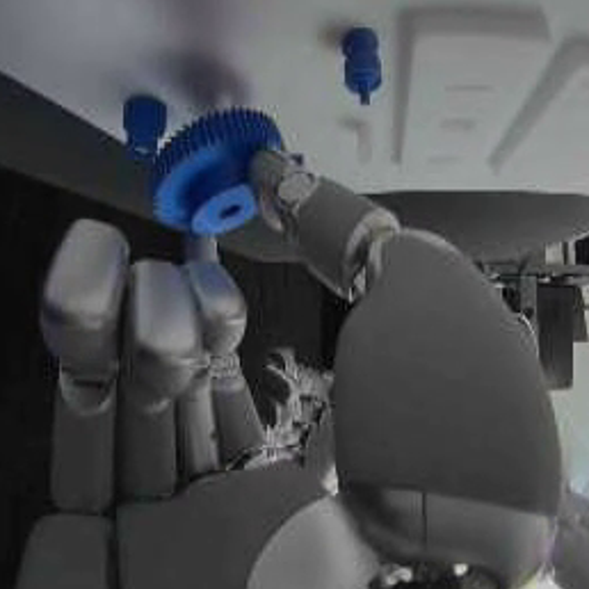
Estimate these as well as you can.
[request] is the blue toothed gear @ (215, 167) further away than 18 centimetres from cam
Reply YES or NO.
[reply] NO
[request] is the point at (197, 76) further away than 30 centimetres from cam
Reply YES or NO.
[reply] NO
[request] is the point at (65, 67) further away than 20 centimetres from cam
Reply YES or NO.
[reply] NO
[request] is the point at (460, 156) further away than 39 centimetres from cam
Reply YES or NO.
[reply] NO
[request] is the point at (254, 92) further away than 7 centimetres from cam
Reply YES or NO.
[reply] YES
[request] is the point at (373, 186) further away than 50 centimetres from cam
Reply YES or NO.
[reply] NO
